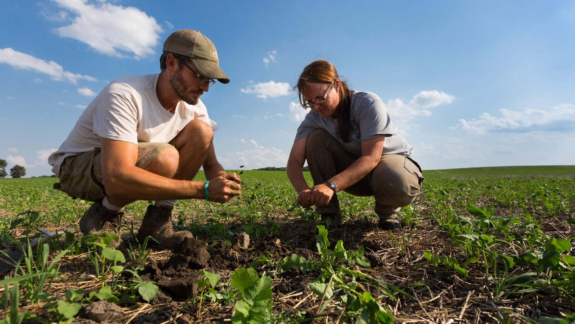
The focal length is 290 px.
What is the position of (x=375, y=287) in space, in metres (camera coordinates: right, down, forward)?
(0.50, 0.72, 1.63)

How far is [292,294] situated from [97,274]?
1.13 metres

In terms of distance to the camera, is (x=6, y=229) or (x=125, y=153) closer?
(x=125, y=153)

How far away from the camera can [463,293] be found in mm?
1603

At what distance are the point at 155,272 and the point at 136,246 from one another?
95 cm

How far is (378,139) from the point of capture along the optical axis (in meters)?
2.60

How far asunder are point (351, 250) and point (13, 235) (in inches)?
139

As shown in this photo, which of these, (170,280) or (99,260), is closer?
(170,280)

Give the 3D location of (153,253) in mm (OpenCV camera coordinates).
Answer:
(-1059, 724, 2268)

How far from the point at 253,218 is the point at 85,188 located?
1.69 meters

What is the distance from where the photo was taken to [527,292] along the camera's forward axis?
4.91 ft

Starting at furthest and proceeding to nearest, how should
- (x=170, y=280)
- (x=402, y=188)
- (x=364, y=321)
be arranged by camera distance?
(x=402, y=188) > (x=170, y=280) > (x=364, y=321)

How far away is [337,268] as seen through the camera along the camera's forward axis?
178cm

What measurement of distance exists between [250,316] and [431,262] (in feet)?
4.38

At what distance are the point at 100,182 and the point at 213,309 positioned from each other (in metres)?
1.64

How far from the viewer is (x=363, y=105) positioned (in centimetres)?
276

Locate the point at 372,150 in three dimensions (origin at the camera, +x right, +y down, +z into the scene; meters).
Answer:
(0.76, -0.10, 2.58)

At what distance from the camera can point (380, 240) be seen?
252cm

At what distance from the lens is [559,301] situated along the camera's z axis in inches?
56.7

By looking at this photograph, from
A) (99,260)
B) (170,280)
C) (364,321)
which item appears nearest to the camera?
(364,321)

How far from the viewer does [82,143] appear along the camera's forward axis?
256 cm

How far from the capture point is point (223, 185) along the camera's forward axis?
6.97ft

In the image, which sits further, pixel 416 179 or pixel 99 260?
pixel 416 179
